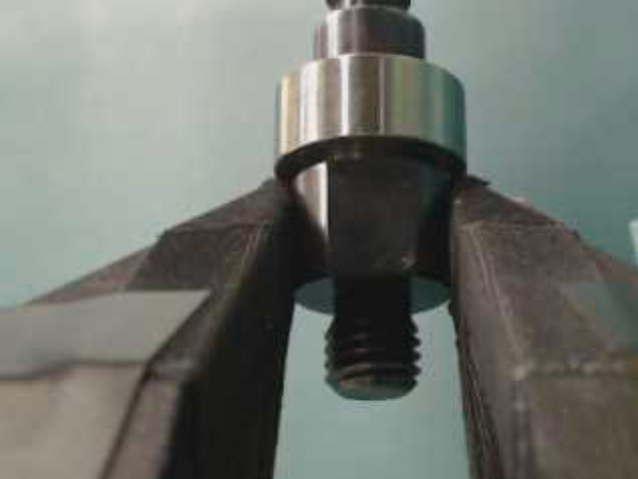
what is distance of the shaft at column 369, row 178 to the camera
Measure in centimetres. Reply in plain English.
The camera is 14.7 cm from the shaft at column 369, row 178.
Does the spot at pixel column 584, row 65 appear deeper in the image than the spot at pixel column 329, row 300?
Yes
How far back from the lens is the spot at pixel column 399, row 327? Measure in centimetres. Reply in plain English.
Approximately 14.4 cm.
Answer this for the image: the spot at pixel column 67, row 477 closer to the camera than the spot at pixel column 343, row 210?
Yes
